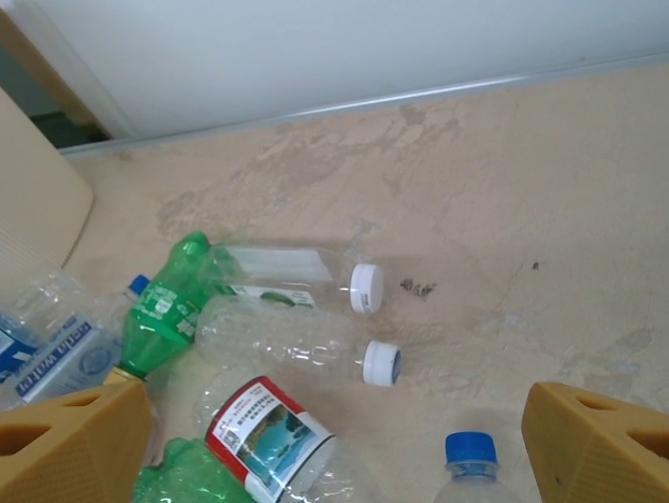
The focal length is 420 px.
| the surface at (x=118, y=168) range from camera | 65 cm |
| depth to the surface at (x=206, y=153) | 60 cm |
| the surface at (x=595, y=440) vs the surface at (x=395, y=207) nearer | the surface at (x=595, y=440) |
